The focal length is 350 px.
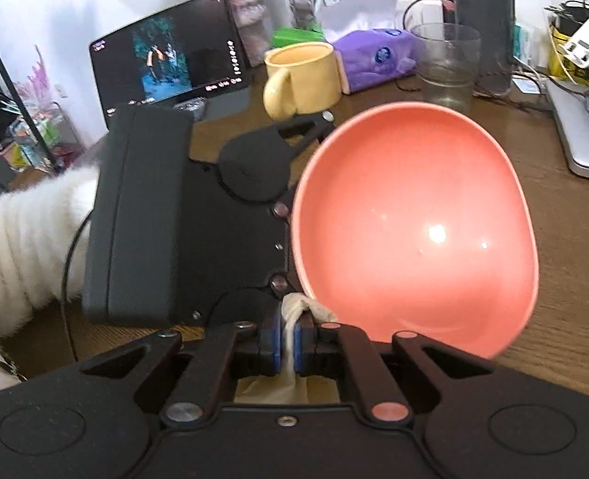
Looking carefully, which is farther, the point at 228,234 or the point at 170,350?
the point at 228,234

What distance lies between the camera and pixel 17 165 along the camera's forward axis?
1798 millimetres

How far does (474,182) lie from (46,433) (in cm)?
21.7

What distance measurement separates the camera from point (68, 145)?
1.59 metres

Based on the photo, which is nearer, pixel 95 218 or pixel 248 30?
pixel 95 218

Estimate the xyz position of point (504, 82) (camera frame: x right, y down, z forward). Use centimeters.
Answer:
(29.0, -21.3, 38.0)

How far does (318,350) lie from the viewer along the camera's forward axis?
0.317ft

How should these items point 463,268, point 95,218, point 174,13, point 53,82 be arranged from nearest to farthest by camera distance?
1. point 95,218
2. point 463,268
3. point 174,13
4. point 53,82

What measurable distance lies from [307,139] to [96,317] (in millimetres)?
148

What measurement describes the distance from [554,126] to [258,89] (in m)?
0.47

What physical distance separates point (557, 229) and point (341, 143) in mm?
223

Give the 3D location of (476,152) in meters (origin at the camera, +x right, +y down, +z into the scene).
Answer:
(0.105, -0.050, 0.178)

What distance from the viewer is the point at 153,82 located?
56.8cm

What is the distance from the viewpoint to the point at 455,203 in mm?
194

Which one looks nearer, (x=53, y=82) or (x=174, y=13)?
(x=174, y=13)

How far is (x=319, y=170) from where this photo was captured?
0.17 metres

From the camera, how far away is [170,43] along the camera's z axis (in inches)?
21.21

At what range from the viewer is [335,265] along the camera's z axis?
0.18 m

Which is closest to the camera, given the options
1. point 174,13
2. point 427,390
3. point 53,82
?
point 427,390

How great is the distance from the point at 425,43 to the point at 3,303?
532 mm

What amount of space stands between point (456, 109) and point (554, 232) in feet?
0.67

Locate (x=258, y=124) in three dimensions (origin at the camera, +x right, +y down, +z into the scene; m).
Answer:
(-0.051, -0.162, 0.470)

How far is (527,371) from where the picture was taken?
179 millimetres
